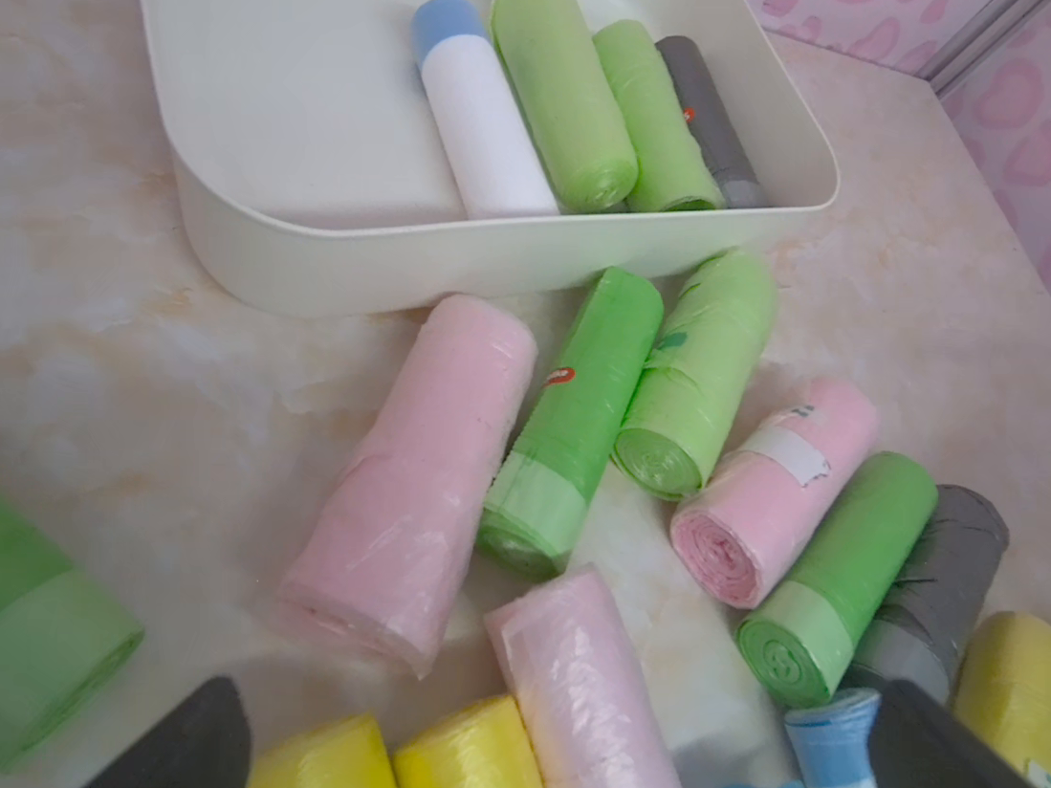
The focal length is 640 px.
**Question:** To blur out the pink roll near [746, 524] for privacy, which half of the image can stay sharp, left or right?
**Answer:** Left

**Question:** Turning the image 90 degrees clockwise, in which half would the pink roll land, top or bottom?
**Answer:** Bottom

